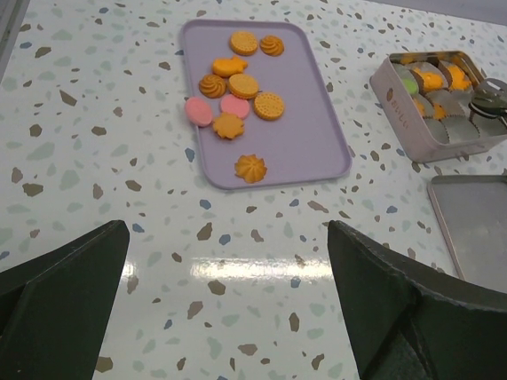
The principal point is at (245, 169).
### Identify the cookie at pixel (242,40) and give its position relative to the camera as x, y, z in centimeters, using the axes x forward, y right, z down.
(56.9, -0.4, -21.3)

